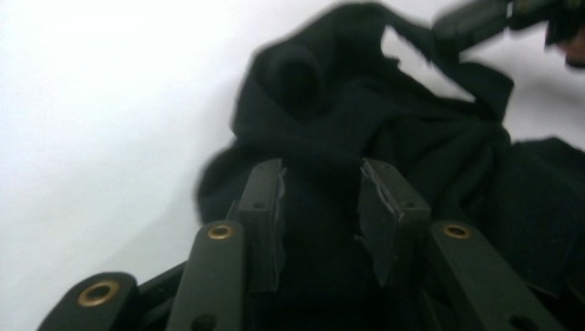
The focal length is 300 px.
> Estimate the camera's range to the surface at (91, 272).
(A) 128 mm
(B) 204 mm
A
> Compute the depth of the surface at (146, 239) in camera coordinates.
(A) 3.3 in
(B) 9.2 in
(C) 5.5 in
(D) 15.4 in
C
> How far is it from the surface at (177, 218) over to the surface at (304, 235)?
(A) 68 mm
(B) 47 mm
A
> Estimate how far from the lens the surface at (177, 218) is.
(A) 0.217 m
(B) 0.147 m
B
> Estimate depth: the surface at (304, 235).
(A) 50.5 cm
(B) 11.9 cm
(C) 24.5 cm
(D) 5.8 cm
B
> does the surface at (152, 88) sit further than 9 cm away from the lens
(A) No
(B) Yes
B
